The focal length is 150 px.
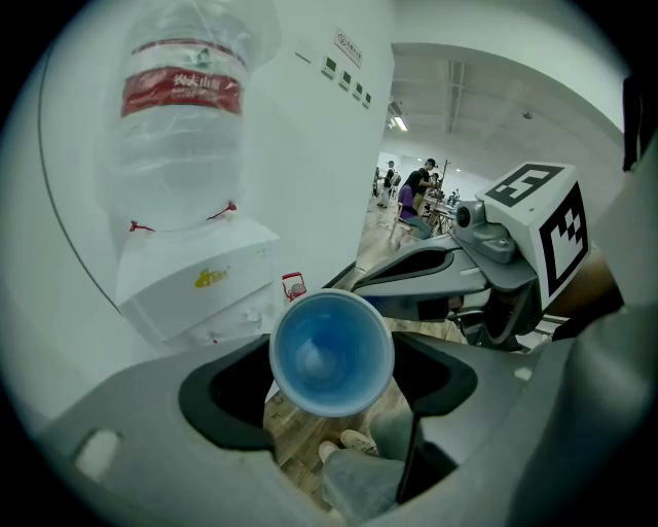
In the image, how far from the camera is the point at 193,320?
196 millimetres

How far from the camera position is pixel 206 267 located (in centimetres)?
19.2

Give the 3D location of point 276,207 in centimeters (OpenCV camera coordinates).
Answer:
(-22.4, -21.4, 58.1)

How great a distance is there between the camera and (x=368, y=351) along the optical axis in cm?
10.1

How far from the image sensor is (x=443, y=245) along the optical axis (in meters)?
0.12

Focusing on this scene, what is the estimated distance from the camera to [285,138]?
466 millimetres

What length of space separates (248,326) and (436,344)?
42.4cm

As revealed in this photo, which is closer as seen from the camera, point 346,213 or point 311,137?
point 311,137

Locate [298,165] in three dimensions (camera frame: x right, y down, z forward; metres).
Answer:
(-0.139, -0.398, 0.577)

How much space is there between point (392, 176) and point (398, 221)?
3.01 meters

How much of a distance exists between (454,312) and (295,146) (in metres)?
0.69

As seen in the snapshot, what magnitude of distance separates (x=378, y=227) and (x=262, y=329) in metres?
3.12

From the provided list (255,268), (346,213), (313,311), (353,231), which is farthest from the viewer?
(353,231)

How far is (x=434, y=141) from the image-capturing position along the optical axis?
12.613 feet

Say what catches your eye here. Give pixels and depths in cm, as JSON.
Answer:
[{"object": "blue cup", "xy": [331, 348], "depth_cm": 11.2}]

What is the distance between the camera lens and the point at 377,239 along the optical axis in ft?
8.62

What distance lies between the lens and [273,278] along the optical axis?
33.2 centimetres

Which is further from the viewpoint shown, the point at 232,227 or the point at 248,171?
the point at 248,171
